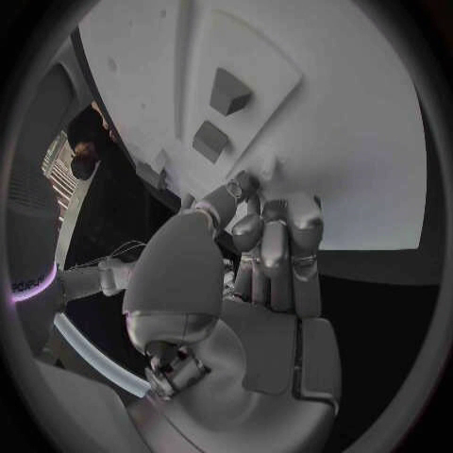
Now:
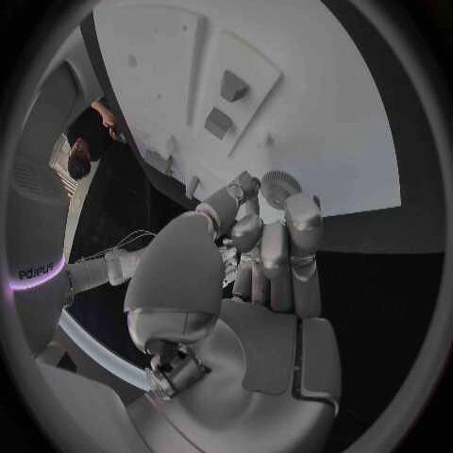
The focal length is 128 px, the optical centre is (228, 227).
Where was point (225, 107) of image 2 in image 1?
[219, 121]
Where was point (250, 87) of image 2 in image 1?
[255, 93]
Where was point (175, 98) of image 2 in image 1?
[160, 107]
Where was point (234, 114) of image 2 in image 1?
[232, 131]
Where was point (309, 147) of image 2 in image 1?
[326, 177]
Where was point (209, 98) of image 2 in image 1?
[201, 108]
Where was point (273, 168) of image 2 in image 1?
[278, 195]
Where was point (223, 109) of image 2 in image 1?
[217, 124]
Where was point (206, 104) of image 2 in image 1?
[196, 115]
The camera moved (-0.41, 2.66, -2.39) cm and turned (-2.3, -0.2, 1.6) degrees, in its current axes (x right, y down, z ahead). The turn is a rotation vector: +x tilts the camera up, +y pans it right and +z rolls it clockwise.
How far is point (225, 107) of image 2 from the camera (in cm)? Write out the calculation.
Same point in image 1: (219, 121)
Lens distortion: too large to triangulate
Estimated depth ≈ 9.9 cm
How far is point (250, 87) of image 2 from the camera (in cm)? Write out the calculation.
Same point in image 1: (255, 93)
Lens distortion: too large to triangulate
Estimated depth ≈ 7.5 cm
